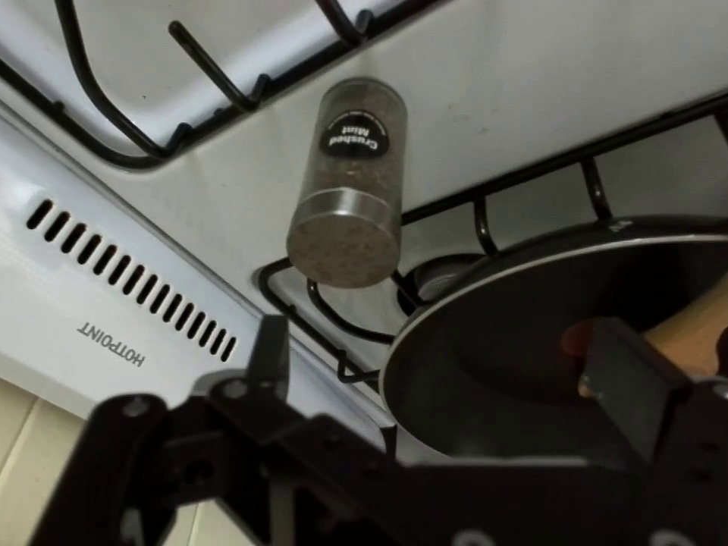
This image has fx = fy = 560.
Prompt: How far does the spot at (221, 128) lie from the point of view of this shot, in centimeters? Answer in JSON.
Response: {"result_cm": 28.7}

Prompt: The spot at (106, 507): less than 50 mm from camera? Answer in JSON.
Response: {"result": false}

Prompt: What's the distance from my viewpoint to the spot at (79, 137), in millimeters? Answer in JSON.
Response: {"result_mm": 300}

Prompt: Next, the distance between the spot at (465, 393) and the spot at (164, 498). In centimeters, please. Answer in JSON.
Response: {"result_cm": 31.3}

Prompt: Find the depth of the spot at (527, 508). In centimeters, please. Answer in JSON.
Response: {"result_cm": 8.7}

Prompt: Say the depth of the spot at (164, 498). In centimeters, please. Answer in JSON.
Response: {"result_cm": 10.8}

